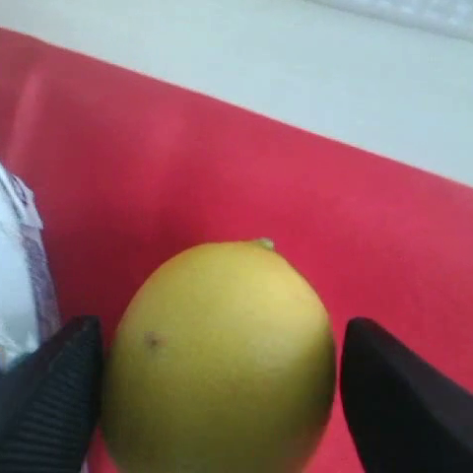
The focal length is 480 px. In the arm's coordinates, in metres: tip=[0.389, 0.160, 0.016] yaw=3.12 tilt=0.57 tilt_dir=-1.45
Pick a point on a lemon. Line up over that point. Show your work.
Lemon: pixel (218, 356)
Spot straight below the gripper: (227, 353)
Offset right in the image ≈ 0.000 m
Offset up in the image ≈ 0.001 m
Image right, in the arm's axes = (cos(yaw), sin(yaw)) = (cos(3.12), sin(3.12)) = (-1.000, 0.022)
Image up, in the arm's axes = (-sin(yaw), cos(yaw)) = (-0.022, -1.000)
Move = offset right × image right + offset up × image up = 0.000 × (-1.000, 0.022) + 0.001 × (-0.022, -1.000) = (0.000, -0.001) m
Target = tip + move = (0.389, 0.160) + (0.000, -0.001) = (0.389, 0.159) m
Distance to move = √(0.000² + (-0.001)²) = 0.001 m
Lined up to begin with (within 0.02 m)? 0.001 < 0.02, so yes
